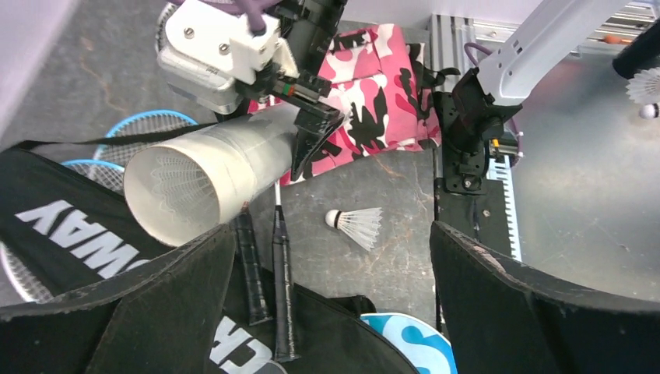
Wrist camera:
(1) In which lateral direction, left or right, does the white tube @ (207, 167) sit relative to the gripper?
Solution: Left, I think.
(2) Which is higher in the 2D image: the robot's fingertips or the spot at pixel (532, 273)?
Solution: The robot's fingertips are higher in the 2D image.
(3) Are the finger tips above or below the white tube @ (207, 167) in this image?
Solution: In the image, the finger tips are below the white tube @ (207, 167).
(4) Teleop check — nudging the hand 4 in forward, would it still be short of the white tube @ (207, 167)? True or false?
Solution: false
